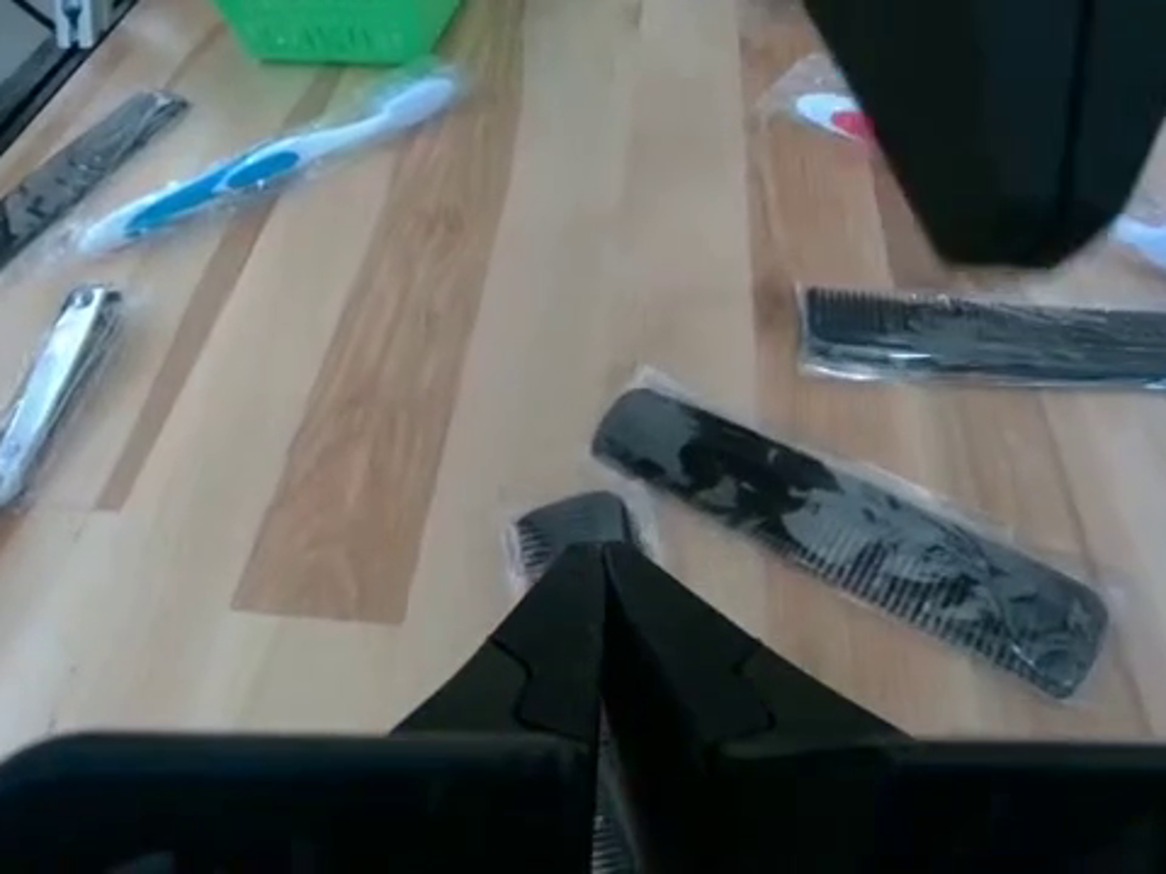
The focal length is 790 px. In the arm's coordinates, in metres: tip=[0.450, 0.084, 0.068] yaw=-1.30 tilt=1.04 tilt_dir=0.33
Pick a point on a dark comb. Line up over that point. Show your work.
Dark comb: at (975, 593)
Going straight down, the gripper lands at: (611, 756)
Gap right in the image ~ 0.087 m
Gap up in the image ~ 0.034 m
Image right, in the arm's axes = (cos(yaw), sin(yaw)) = (cos(-1.30), sin(-1.30)) = (0.267, -0.964)
Image up, in the arm's axes = (-sin(yaw), cos(yaw)) = (0.964, 0.267)
Move = gap right * image right + gap up * image up = 0.087 * (0.267, -0.964) + 0.034 * (0.964, 0.267) = (0.056, -0.075) m
New position = tip + move = (0.450, 0.084) + (0.056, -0.075) = (0.506, 0.009) m
Length of the move = sqrt(0.056**2 + (-0.075)**2) = 0.094 m
Already lined up (within 0.02 m)? 0.094 >= 0.02, so no
